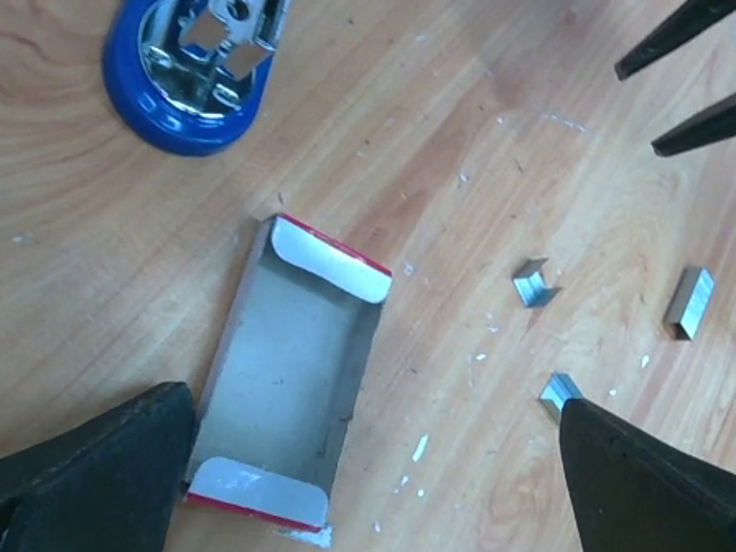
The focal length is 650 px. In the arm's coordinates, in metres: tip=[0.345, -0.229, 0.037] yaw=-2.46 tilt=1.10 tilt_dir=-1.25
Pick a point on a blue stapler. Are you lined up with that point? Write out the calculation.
Blue stapler: at (196, 28)
Spot straight below the gripper: (313, 401)
Offset right in the image ~ -0.048 m
Offset up in the image ~ 0.075 m
Image right, in the arm's axes = (cos(yaw), sin(yaw)) = (cos(-2.46), sin(-2.46)) = (-0.777, -0.630)
Image up, in the arm's axes = (-sin(yaw), cos(yaw)) = (0.630, -0.777)
Move = offset right * image right + offset up * image up = -0.048 * (-0.777, -0.630) + 0.075 * (0.630, -0.777) = (0.085, -0.028) m
New position = tip + move = (0.345, -0.229) + (0.085, -0.028) = (0.430, -0.257) m
Distance to move = sqrt(0.085**2 + (-0.028)**2) = 0.089 m
Lined up (within 0.02 m)? 0.089 >= 0.02, so no
